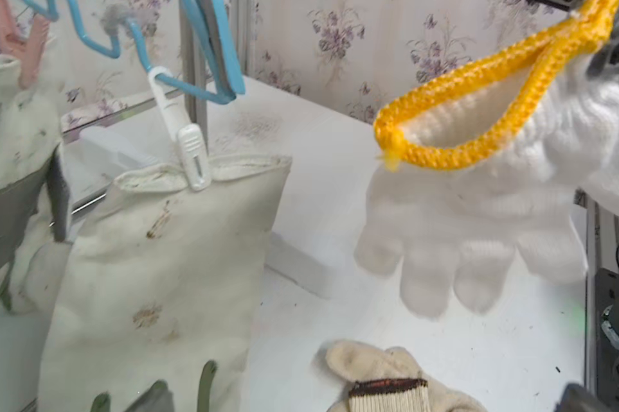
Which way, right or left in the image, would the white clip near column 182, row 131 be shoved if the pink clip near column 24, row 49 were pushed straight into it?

right

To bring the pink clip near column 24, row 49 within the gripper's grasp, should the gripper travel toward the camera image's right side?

no

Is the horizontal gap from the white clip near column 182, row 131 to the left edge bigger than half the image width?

no

